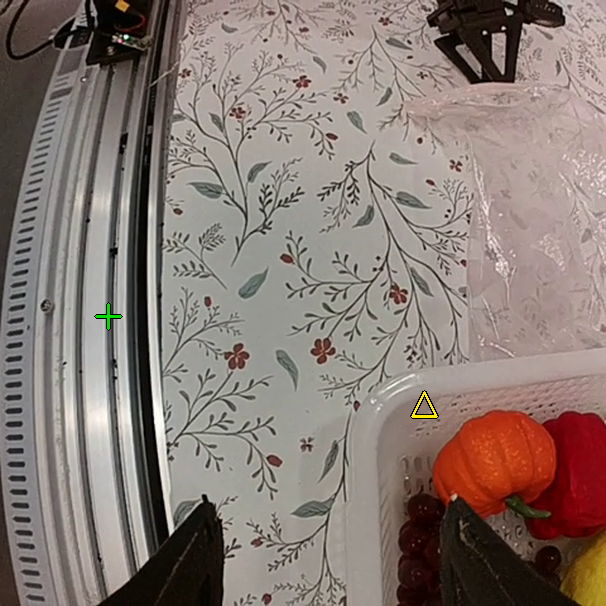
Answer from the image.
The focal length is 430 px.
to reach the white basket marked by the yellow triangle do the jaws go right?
Yep.
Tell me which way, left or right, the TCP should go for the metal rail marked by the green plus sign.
Left.
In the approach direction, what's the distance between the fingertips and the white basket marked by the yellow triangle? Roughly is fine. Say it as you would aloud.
Eleven centimetres.
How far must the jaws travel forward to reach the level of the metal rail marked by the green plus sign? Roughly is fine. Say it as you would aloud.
Twenty-one centimetres.
